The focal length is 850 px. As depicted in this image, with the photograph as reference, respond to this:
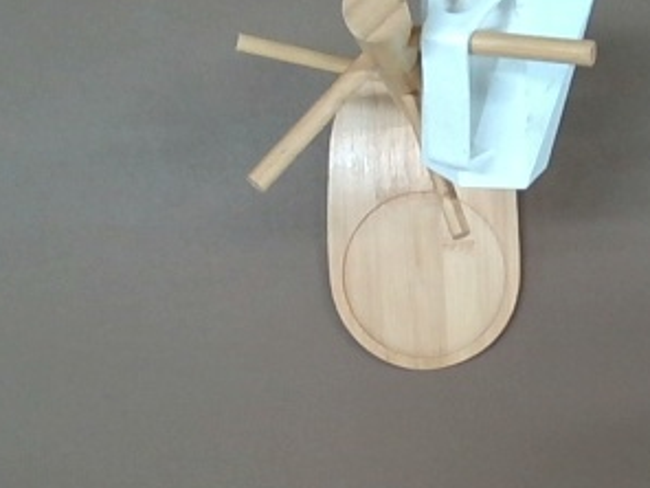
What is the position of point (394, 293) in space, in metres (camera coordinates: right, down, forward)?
(0.050, 0.036, 0.613)

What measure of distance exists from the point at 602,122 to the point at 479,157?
23.7 cm

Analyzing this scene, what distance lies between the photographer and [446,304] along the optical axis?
607 mm

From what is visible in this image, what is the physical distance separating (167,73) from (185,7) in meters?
0.048

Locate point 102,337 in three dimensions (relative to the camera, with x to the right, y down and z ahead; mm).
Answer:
(-165, 71, 661)

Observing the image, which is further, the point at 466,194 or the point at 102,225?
the point at 102,225

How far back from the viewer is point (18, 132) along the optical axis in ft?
2.184

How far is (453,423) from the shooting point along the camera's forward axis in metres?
0.618

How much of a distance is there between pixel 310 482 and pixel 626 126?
0.350 meters

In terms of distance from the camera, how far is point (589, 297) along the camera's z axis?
1.963ft

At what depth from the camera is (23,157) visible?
666mm

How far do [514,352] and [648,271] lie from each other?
0.372ft

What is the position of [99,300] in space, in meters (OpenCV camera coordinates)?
(-0.165, 0.043, 0.660)

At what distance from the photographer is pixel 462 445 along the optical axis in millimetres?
617

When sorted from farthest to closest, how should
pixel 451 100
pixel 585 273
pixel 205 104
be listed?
pixel 205 104, pixel 585 273, pixel 451 100

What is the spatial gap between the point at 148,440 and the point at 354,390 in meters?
0.163

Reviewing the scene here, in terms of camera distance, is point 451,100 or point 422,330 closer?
point 451,100

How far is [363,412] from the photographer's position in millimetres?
629

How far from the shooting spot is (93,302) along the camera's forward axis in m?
0.661

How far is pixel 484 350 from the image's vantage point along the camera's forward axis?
610 mm

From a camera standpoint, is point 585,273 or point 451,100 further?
point 585,273

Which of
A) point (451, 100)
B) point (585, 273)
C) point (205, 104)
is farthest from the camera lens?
point (205, 104)

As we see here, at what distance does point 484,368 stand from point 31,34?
15.94 inches
